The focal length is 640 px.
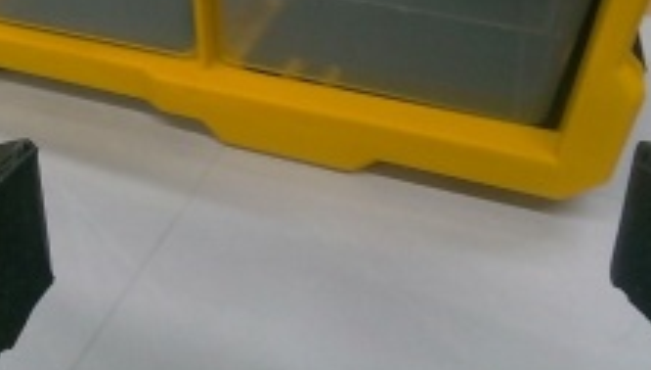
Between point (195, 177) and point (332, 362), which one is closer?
point (332, 362)

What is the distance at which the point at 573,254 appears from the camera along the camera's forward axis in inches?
8.02

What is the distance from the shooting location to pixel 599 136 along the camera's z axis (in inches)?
7.37

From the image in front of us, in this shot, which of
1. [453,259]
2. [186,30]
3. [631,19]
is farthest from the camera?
[186,30]

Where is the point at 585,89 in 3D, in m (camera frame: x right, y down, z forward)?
(0.071, -0.026, 0.180)

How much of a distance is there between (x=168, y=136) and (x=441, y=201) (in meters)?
0.10

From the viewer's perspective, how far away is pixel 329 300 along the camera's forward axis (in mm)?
186

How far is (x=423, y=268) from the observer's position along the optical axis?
0.644 ft

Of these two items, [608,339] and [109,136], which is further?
[109,136]

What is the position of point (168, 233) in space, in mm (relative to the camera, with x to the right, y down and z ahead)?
(-50, 15, 201)

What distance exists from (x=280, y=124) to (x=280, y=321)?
6.9 cm

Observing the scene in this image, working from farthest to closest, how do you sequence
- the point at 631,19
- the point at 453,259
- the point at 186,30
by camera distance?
the point at 186,30
the point at 453,259
the point at 631,19

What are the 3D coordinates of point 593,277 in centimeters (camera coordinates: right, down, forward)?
(7.9, 2.7, 19.7)

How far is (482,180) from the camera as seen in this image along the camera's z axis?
0.685 ft

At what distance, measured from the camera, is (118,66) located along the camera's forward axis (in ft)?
0.75

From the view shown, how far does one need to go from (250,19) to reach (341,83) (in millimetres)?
37

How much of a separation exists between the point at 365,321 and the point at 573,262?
6.9cm

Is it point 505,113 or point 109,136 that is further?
point 109,136

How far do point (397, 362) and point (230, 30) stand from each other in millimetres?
120

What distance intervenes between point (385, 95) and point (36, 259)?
14.3 centimetres

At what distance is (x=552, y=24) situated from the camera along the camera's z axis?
0.18m

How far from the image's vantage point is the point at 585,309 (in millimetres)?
188

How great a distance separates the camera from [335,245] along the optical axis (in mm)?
202
